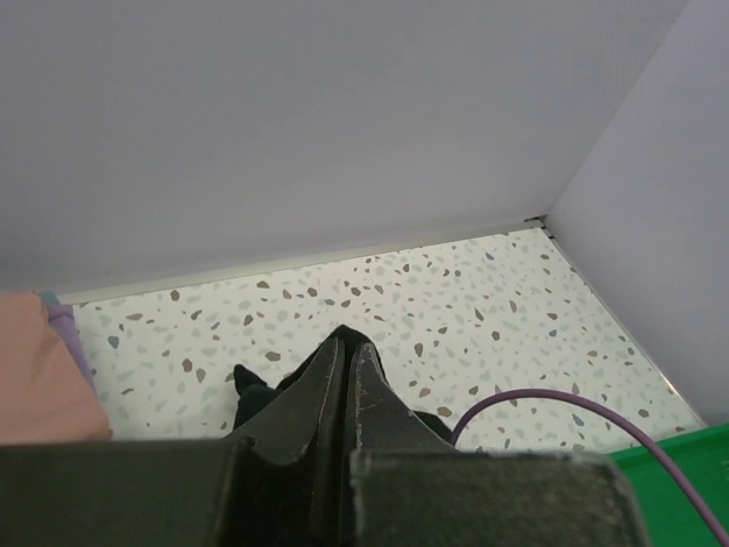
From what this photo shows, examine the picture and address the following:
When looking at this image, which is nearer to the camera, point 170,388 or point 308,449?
point 308,449

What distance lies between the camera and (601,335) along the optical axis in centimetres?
78.5

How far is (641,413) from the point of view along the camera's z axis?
0.694 metres

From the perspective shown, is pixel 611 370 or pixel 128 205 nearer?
pixel 128 205

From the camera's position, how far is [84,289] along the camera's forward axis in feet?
2.123

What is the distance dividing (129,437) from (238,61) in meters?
0.447

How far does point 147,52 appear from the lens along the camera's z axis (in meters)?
0.457

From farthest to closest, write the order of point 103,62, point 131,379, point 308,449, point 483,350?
1. point 483,350
2. point 131,379
3. point 103,62
4. point 308,449

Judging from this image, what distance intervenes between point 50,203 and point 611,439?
81.6cm

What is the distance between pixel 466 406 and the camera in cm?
64.4

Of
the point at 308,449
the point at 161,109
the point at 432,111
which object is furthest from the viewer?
the point at 432,111

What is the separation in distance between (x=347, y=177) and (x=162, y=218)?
26.8cm

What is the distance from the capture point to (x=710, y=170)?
2.245ft

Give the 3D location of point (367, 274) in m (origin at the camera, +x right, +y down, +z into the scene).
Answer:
(0.005, 0.001, 0.770)

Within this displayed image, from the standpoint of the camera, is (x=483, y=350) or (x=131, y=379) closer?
(x=131, y=379)

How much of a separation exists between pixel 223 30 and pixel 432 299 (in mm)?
491

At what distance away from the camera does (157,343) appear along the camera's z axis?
61.6 cm

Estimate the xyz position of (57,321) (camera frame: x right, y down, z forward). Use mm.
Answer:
(-361, 57, 536)

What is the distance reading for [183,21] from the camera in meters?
0.448

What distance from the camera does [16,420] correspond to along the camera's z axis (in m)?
0.437

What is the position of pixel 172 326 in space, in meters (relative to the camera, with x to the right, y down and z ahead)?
(-0.267, 0.074, 0.637)

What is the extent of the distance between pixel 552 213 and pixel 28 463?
1.059 m

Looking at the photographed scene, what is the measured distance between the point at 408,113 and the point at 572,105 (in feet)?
1.031
